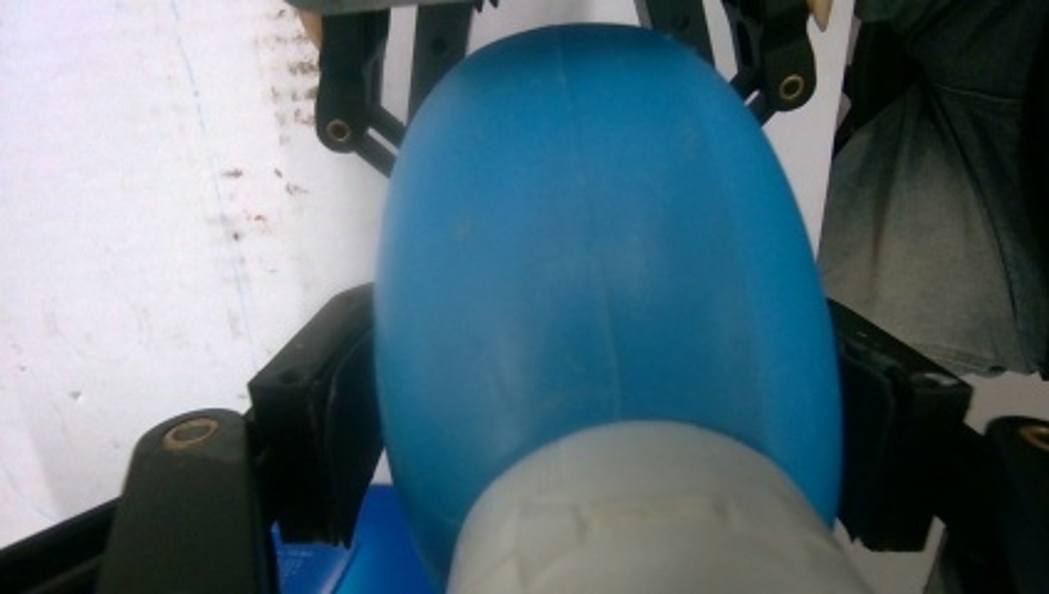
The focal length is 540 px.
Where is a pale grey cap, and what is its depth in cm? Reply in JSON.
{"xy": [644, 520], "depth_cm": 4.9}
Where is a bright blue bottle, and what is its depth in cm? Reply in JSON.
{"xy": [595, 261], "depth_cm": 6.4}
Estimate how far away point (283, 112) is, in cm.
25.5
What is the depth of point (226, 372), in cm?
30.2
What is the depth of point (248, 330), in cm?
29.3
